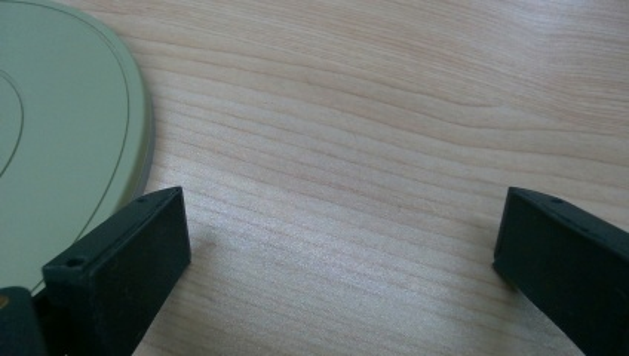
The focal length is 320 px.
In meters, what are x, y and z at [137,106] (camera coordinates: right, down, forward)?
(-0.060, -0.024, 0.108)

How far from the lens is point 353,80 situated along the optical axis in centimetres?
12.5

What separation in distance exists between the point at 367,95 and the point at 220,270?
80 mm

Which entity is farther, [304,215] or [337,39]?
[337,39]

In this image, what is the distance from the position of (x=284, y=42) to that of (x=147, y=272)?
0.105 m

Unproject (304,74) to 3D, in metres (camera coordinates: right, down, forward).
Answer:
(-0.004, -0.040, 0.127)

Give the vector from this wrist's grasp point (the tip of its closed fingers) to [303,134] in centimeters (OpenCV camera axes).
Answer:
(-1.3, -2.2, 0.2)

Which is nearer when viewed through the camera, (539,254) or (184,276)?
(539,254)

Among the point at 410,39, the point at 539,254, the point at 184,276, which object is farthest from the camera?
the point at 410,39

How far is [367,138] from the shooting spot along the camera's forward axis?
113 millimetres

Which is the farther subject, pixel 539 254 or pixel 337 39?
pixel 337 39

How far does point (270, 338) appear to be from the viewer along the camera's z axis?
0.278 ft

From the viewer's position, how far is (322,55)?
0.132m

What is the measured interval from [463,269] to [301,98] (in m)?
0.079

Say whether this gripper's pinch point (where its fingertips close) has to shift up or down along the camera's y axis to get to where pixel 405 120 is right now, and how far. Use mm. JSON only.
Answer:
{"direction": "up", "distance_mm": 27}

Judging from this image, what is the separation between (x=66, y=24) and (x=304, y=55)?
0.095 m

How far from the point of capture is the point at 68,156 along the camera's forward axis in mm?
100

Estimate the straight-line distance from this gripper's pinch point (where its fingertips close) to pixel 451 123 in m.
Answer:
0.048

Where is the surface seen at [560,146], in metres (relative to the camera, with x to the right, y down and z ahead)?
(0.085, -0.011, 0.111)

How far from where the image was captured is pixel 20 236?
0.089 m

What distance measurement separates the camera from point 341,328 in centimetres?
8.6

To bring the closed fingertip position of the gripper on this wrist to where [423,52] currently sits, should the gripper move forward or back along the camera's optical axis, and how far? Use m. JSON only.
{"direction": "forward", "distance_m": 0.020}

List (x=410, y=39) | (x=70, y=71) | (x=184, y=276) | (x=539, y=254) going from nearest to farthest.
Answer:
(x=539, y=254) < (x=184, y=276) < (x=70, y=71) < (x=410, y=39)

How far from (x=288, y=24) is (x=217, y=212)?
3.52 inches

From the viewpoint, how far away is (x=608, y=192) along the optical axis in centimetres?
10.3

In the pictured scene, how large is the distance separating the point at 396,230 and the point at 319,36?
0.290 ft

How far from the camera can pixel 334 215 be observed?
0.100 metres
